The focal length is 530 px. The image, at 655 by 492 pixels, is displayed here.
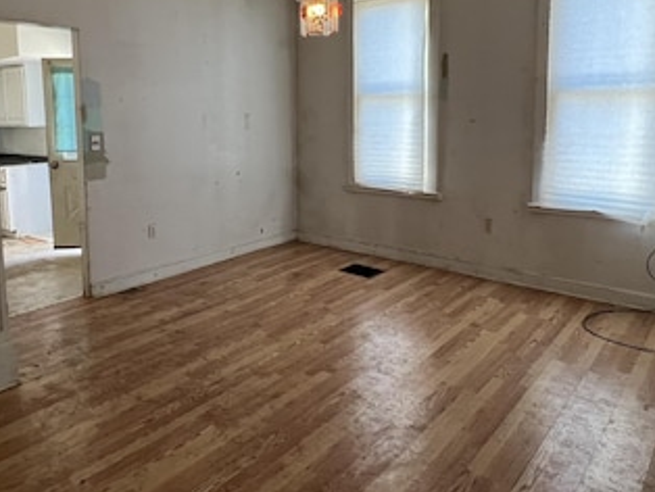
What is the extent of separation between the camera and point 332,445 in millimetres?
2375

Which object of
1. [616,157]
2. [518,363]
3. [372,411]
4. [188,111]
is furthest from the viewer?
[188,111]

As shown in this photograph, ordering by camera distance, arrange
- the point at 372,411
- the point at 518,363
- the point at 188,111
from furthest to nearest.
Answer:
the point at 188,111 > the point at 518,363 > the point at 372,411

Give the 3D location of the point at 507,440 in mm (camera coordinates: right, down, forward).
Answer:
(759, 800, 2417)

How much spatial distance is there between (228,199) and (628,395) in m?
3.43

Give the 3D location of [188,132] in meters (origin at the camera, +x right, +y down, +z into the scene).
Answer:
(-1.21, -1.01, 4.44)

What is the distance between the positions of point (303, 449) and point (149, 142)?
9.21 ft

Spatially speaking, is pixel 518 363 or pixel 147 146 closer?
pixel 518 363

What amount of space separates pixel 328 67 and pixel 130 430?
146 inches

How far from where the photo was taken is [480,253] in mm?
4467

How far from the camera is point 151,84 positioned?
160 inches

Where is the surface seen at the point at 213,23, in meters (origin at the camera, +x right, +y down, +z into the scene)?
(-1.01, -1.98, 4.41)

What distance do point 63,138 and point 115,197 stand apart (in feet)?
6.24

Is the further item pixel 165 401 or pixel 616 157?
pixel 616 157

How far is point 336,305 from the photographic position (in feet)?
12.8

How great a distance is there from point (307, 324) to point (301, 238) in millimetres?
2174

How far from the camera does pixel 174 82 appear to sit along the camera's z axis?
421 cm

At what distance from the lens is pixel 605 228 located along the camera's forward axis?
3.84m

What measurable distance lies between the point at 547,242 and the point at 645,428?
5.98ft

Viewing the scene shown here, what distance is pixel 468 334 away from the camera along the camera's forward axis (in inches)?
136

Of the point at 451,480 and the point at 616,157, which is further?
the point at 616,157

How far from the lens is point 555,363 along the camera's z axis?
10.1 ft

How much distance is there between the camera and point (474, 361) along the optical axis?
3.10m
